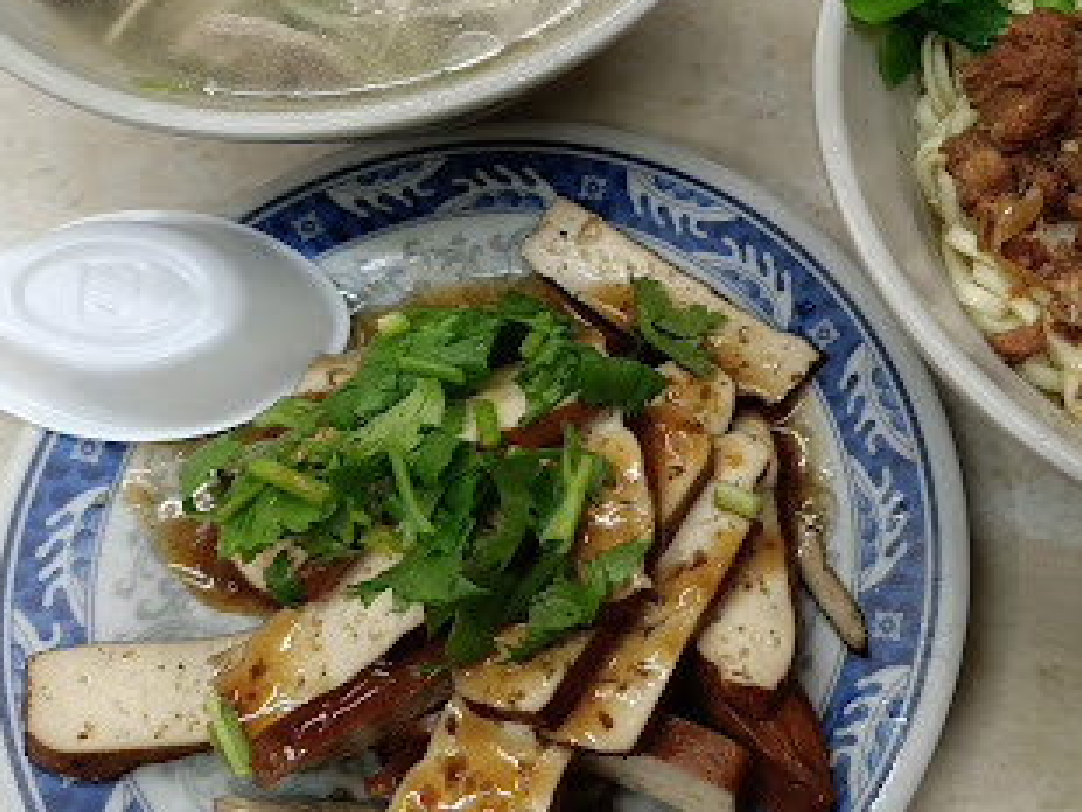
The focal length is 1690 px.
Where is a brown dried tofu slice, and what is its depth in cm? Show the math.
Position in the image: (667, 610)
Opposite edges: (593, 747), (758, 442)
Span in pixels = √((758 − 593)² + (747 − 442)²) = 347 px
Real span ≈ 6.2 cm
Distance = focal length × real span / span in pixels = 1690 × 6.2 / 347 = 30.2 cm
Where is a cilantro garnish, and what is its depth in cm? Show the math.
Position in the image: (442, 470)
Opposite edges: (197, 512), (709, 323)
Span in pixels = √((709 − 197)² + (512 − 323)²) = 546 px
Real span ≈ 9.8 cm
Distance = focal length × real span / span in pixels = 1690 × 9.8 / 546 = 30.3 cm
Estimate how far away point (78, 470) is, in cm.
33.0
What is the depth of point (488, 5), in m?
0.330
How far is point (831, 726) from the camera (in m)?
0.309
